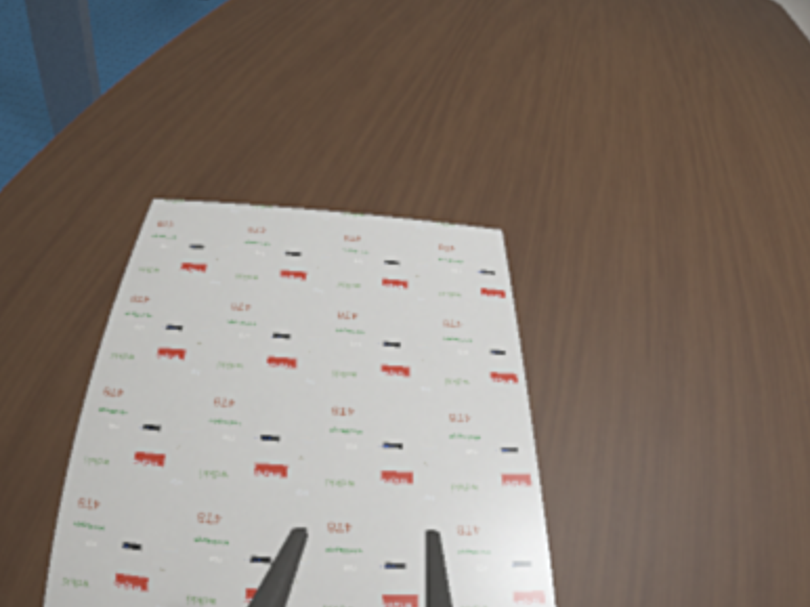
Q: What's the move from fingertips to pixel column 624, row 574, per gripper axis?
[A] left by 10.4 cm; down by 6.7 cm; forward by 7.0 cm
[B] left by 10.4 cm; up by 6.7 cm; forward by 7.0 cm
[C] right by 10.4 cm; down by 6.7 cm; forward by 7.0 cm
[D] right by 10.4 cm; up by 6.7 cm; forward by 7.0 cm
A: [C] right by 10.4 cm; down by 6.7 cm; forward by 7.0 cm
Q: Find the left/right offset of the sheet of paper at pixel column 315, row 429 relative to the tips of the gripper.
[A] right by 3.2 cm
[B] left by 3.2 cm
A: [B] left by 3.2 cm
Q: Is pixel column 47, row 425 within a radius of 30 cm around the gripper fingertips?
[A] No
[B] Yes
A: [B] Yes
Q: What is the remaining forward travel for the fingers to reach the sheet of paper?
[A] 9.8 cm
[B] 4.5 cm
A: [A] 9.8 cm
